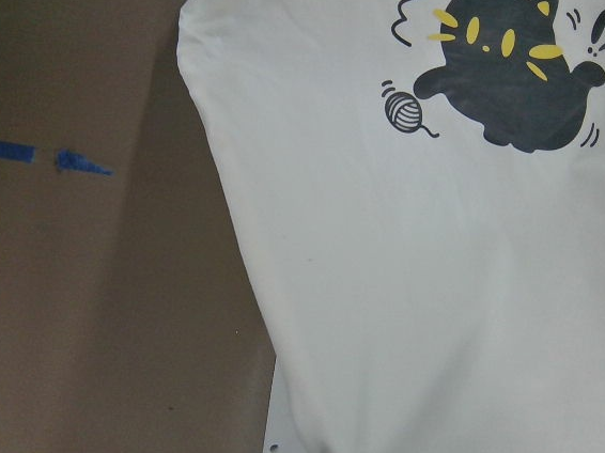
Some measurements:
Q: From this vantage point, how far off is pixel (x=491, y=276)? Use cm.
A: 36.8
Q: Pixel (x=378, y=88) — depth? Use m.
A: 0.354
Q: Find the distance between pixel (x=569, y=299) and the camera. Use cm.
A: 38.3
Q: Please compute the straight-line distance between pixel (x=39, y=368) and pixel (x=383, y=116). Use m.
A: 0.290
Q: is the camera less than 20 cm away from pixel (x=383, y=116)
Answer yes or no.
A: No.
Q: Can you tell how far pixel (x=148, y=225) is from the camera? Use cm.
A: 33.3
